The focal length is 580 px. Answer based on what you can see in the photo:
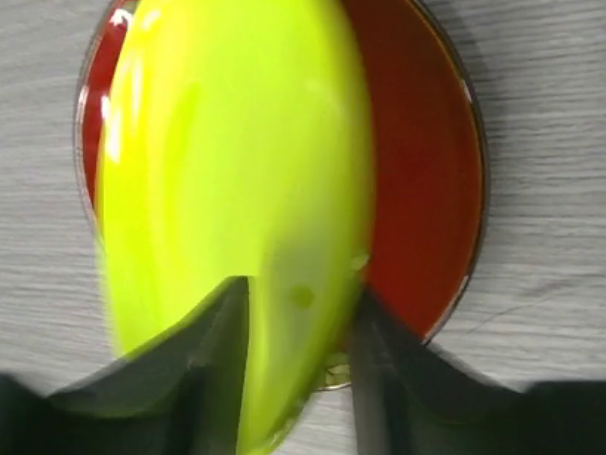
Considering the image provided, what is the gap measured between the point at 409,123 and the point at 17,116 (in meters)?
0.196

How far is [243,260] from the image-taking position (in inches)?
5.69

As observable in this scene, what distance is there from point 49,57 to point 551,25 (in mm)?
199

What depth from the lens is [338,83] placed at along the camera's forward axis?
12.4 centimetres

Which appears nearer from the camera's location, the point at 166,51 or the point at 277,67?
the point at 277,67

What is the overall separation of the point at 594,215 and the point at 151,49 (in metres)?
0.138

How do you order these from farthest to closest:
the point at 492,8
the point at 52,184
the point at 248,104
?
the point at 52,184, the point at 492,8, the point at 248,104

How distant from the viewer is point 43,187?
0.271 meters

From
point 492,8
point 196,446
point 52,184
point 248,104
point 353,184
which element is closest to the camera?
point 196,446

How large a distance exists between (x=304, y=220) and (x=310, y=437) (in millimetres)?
142

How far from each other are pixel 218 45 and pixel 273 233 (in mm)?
53

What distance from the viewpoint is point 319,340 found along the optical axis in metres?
0.128

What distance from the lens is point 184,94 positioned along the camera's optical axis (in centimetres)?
16.1

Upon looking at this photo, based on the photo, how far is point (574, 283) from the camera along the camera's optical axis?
176 millimetres

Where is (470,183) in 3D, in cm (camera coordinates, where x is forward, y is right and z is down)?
(16.0, 4.6, -1.2)

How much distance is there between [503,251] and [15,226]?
0.761 feet

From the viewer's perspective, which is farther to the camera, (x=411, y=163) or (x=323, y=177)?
(x=411, y=163)

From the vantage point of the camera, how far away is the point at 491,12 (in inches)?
6.49

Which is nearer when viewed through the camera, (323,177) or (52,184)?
(323,177)

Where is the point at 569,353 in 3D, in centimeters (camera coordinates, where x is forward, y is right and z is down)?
(18.2, 8.4, 4.0)

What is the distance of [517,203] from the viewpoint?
0.579ft

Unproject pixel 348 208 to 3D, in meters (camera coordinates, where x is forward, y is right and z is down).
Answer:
(0.123, 0.010, -0.004)

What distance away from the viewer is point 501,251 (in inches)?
7.19
